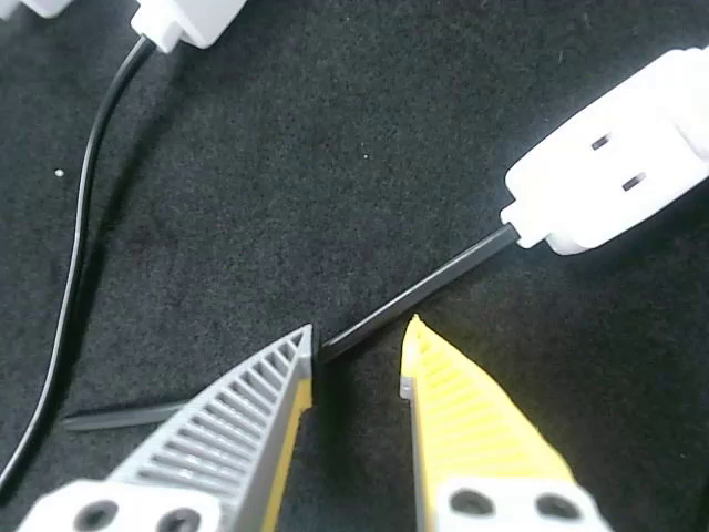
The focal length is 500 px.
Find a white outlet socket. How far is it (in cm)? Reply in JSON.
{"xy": [609, 184], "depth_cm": 12.0}
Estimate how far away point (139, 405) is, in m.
0.139
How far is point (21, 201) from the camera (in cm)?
14.6
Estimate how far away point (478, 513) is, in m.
0.074
